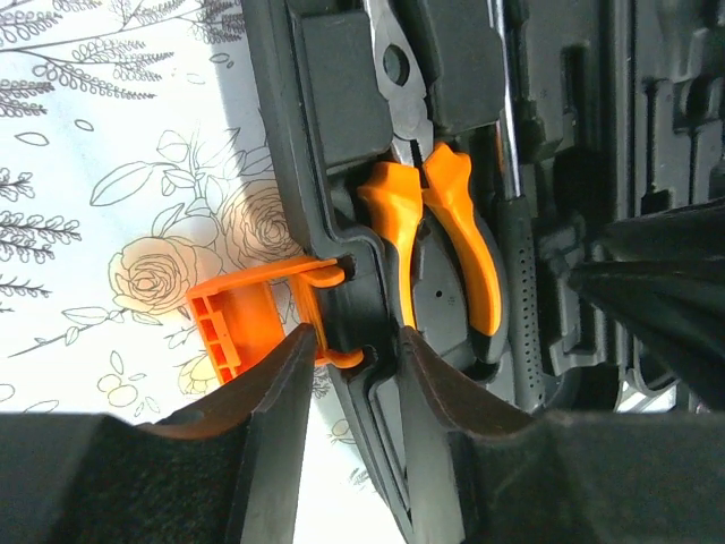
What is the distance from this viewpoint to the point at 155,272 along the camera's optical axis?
5.57 inches

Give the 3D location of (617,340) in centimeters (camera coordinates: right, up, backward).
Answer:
(12.5, -3.1, -21.7)

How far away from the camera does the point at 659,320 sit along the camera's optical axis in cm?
15.0

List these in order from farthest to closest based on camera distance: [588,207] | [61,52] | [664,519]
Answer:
[588,207] > [61,52] > [664,519]

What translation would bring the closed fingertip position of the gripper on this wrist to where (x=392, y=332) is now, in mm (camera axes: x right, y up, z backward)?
(13, 0, -3)

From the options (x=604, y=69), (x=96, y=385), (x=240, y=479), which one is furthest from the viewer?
(x=604, y=69)

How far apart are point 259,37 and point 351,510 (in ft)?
0.642

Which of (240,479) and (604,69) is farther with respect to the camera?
(604,69)

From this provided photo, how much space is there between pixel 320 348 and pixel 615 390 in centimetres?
17.1

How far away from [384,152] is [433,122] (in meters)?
0.020

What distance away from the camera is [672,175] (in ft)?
0.732

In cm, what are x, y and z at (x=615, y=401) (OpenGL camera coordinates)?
(13.0, -6.4, -22.6)

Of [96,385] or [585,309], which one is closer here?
[96,385]

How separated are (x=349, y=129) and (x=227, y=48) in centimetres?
4.8

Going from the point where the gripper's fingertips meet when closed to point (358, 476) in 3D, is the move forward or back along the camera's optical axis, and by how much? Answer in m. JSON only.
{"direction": "forward", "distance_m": 0.053}

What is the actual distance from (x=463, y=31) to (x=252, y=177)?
0.283 ft

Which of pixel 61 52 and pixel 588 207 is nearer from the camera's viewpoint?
pixel 61 52

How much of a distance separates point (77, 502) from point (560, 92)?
193 millimetres

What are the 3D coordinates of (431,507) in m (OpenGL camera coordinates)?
(0.012, -0.042, -0.080)

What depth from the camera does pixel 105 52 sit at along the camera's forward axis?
122mm

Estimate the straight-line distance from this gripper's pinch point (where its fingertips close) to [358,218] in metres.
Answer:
0.039

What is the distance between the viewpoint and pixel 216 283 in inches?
5.41

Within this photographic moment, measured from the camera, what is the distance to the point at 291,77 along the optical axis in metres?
0.118

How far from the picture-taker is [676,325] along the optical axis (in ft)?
0.478

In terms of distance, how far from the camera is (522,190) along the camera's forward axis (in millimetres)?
182

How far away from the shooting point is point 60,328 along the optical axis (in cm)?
13.3

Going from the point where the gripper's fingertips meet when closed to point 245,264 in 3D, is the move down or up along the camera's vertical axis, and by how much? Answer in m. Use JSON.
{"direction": "up", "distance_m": 0.023}
